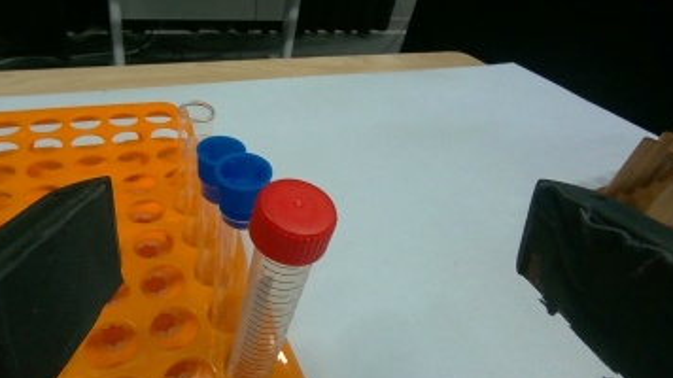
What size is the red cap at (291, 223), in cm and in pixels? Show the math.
Real size ≈ 2.2 cm
Opposite edges: (279, 262), (305, 183)
Apparent size = sqrt((305 - 279)^2 + (262 - 183)^2) = 83 px
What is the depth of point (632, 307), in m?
0.061
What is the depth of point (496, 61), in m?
1.240
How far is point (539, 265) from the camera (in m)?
0.078
